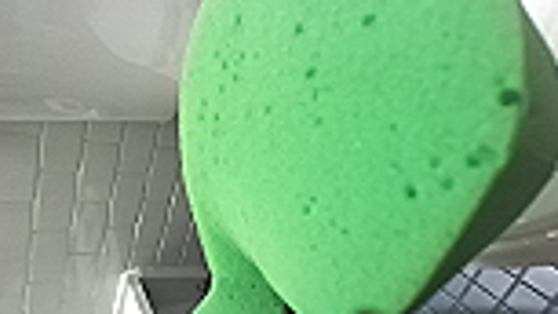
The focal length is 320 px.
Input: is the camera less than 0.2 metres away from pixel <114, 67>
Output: no
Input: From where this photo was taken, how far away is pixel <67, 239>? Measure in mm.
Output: approx. 738 millimetres
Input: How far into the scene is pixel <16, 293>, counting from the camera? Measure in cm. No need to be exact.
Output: approx. 72 centimetres
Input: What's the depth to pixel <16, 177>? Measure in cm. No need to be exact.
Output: approx. 63 centimetres
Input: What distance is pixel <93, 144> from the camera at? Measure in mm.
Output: approx. 695 millimetres
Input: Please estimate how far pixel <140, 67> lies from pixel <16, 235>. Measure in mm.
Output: approx. 483 millimetres
